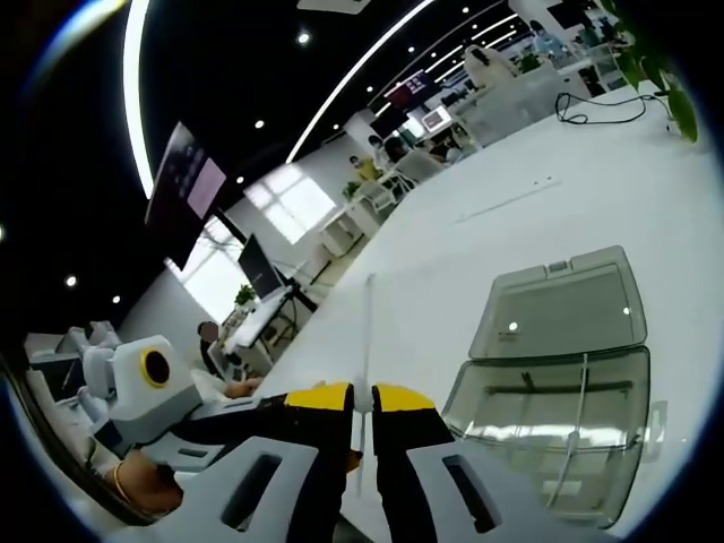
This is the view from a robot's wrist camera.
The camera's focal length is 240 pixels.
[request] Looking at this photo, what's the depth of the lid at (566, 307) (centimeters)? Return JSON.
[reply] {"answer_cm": 15.6}
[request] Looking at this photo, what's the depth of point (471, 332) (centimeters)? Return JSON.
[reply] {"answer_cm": 26.3}
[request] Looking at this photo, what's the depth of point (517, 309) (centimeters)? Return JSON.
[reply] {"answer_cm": 20.3}
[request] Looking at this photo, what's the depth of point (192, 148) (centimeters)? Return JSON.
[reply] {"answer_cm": 59.0}
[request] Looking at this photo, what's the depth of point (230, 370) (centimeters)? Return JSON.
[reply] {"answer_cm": 213.1}
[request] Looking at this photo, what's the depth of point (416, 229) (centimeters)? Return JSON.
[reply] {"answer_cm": 68.6}
